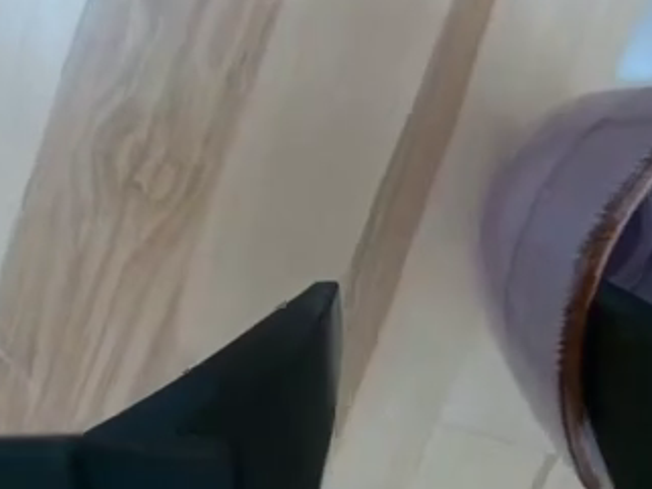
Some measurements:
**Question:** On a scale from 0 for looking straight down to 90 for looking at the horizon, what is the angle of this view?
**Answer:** Approximately 16°.

